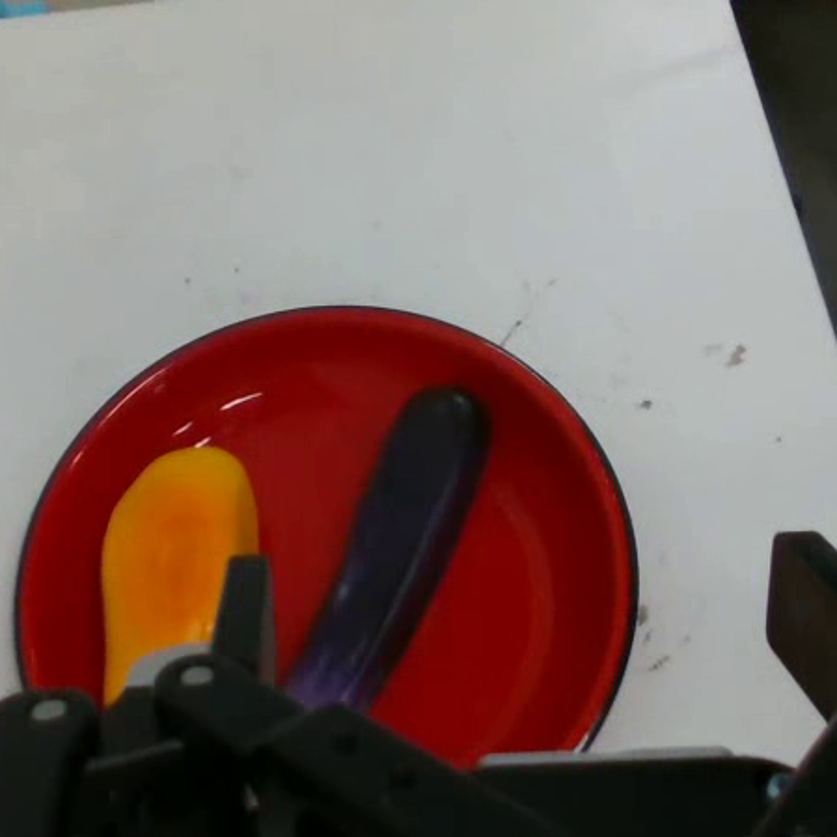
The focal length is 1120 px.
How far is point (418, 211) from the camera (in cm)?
55.7
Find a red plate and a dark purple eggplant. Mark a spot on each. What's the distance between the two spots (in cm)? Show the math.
Red plate: at (513, 660), depth ≈ 43.5 cm
Dark purple eggplant: at (411, 517), depth ≈ 43.2 cm
Gap in the image plane ≈ 6.8 cm
Depth gap = 43.5 - 43.2 = 0.3 cm
Total distance = √(gap in the image plane² + depth gap²) = √(6.8² + 0.3²) = 6.8 cm
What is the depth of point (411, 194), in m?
0.563
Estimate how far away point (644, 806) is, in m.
0.111
